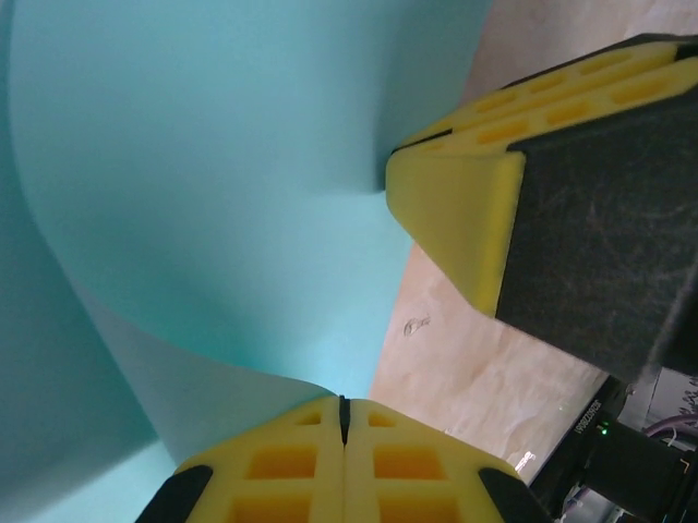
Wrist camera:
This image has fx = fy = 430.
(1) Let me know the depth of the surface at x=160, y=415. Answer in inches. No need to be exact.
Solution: Approx. 4 inches.
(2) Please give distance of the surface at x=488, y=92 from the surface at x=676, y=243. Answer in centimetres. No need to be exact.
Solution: Approx. 9 centimetres.
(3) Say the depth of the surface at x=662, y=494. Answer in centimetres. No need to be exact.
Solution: Approx. 31 centimetres.
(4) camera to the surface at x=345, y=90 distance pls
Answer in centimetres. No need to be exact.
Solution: Approx. 10 centimetres.
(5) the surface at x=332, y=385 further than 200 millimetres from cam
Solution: Nope.
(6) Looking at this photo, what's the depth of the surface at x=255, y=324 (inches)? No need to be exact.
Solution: Approx. 4 inches.
